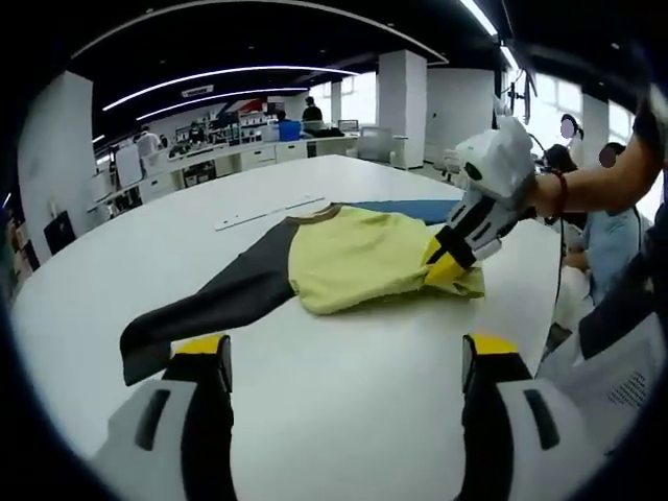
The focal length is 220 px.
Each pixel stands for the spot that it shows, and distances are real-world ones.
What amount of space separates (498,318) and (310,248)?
30.4 centimetres

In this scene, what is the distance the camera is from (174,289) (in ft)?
0.884

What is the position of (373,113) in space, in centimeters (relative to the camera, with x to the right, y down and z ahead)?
(77.4, -349.9, 510.7)

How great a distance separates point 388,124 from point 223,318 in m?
4.886

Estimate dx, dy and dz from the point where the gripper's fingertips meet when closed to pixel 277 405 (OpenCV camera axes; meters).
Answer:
(-0.058, 0.094, 0.028)

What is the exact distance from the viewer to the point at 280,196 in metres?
0.599

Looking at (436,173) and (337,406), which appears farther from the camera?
(436,173)

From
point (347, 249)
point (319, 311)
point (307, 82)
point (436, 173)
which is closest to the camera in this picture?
point (319, 311)

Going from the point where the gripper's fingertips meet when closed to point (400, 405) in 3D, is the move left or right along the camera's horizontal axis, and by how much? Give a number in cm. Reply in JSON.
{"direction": "right", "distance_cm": 5.3}

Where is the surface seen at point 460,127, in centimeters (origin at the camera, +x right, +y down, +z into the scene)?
(266.1, -266.0, 400.4)

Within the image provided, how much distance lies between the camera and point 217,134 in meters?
4.650

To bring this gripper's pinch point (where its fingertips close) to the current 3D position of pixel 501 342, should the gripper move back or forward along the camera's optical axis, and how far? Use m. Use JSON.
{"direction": "back", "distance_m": 0.044}

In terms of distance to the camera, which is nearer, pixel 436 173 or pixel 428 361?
pixel 428 361

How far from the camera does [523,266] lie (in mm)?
311

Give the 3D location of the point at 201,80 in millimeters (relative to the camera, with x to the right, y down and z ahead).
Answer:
(-3691, -4248, 3598)

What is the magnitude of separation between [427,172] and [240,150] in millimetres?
3496

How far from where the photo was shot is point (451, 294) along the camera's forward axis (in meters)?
0.270

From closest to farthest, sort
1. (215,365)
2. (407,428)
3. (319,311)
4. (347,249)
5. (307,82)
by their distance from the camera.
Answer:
(215,365) → (407,428) → (319,311) → (347,249) → (307,82)

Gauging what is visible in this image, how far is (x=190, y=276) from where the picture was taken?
29.9 centimetres

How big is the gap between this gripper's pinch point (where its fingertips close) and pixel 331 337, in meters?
0.110

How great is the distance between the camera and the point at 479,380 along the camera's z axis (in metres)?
0.064

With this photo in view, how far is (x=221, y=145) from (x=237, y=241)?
5494 mm

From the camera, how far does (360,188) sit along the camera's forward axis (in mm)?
654

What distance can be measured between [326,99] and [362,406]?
24.205 feet

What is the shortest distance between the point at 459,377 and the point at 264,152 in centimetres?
249.3

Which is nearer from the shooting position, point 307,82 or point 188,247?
point 188,247

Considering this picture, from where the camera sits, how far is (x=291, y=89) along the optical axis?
5.715 meters
